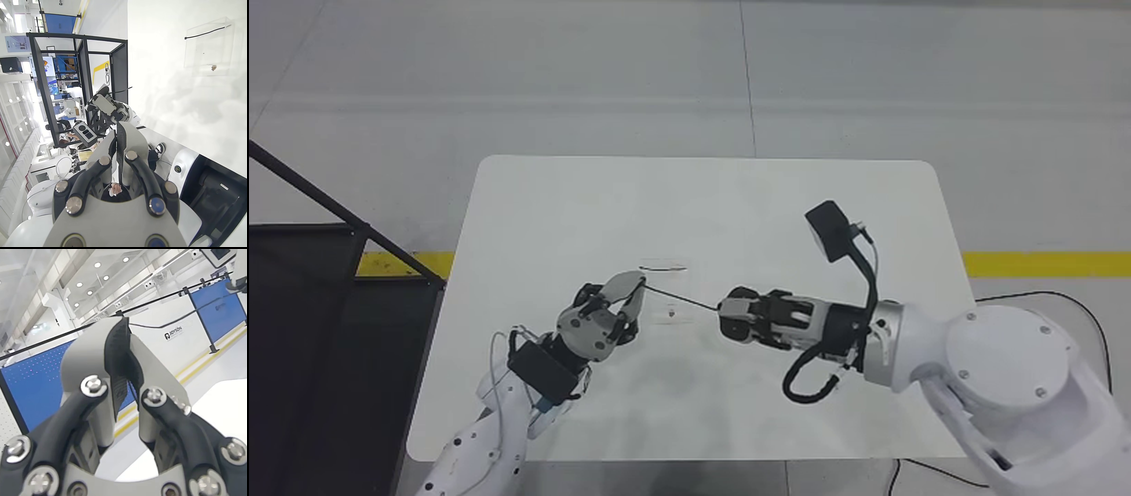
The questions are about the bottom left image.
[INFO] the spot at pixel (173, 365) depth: 10.3 ft
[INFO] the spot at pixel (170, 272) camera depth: 20.7 ft
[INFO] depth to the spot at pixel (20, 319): 24.7 ft
